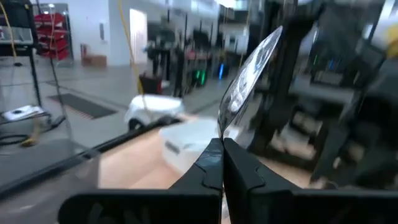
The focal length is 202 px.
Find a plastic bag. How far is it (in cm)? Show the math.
Position in the image: (250, 68)
Edges: (236, 74), (255, 83)
Size in the image = √((255 − 236)² + (83 − 74)²) = 21 px
Physical size ≈ 1.1 cm
Depth = focal length × physical size / size in the image = 202 × 1.1 / 21 = 10.6 cm
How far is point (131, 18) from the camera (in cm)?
506.9
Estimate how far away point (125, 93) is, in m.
4.120
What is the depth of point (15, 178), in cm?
38.6
